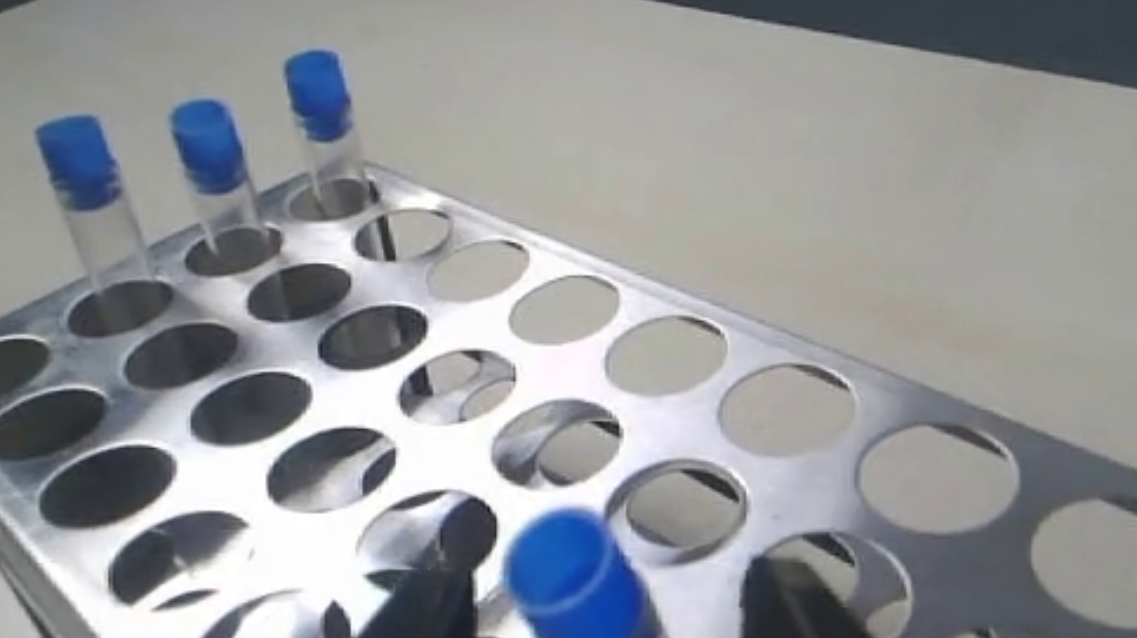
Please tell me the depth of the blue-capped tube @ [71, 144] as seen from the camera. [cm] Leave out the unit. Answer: 22.1
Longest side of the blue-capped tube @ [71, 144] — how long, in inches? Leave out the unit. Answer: 1.4
